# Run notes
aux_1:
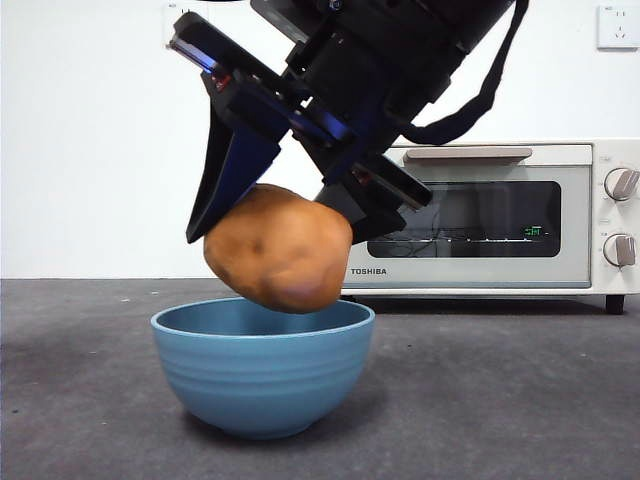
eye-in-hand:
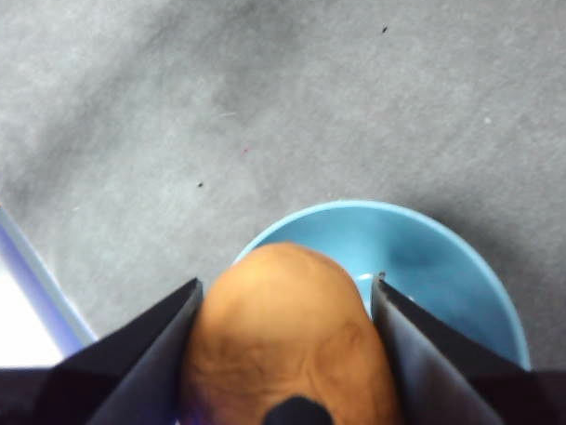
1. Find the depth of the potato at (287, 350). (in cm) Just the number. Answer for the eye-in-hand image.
8.5
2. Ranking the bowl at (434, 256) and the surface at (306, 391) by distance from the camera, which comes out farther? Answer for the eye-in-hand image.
bowl at (434, 256)
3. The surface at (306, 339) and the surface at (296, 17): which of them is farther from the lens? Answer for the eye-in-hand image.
surface at (296, 17)
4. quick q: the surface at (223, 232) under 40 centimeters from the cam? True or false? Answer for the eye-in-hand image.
True.
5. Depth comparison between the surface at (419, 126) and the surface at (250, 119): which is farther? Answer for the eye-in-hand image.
surface at (250, 119)
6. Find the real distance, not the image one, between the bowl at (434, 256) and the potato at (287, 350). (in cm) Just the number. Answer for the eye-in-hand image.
10.0
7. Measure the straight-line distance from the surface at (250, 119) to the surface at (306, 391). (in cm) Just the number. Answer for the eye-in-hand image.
21.1
